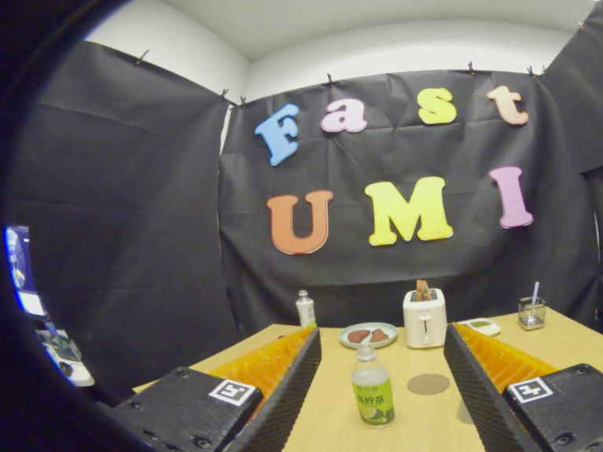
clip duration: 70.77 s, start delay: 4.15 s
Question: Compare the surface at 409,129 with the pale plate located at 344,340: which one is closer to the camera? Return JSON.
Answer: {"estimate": "pale plate located at 344,340"}

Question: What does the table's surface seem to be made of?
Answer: It seems to be made of wood or a wood-look material.

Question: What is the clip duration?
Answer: The clip duration is 70.77 s.

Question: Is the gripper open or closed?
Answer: The gripper is open.

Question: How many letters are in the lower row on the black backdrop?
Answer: There are three letters in the lower row.

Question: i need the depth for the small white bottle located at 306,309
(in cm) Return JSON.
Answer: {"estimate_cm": 78.9}

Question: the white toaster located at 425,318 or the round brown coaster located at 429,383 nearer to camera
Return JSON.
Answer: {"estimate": "round brown coaster"}

